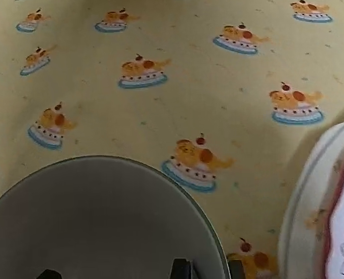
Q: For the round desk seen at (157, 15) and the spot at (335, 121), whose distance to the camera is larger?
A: The round desk seen at (157, 15)
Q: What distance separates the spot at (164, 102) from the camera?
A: Roughly 8.5 inches
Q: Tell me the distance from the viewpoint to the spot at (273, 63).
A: Roughly 8.7 inches
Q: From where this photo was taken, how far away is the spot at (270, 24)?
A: Roughly 9.5 inches
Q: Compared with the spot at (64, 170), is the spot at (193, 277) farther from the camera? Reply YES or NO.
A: NO
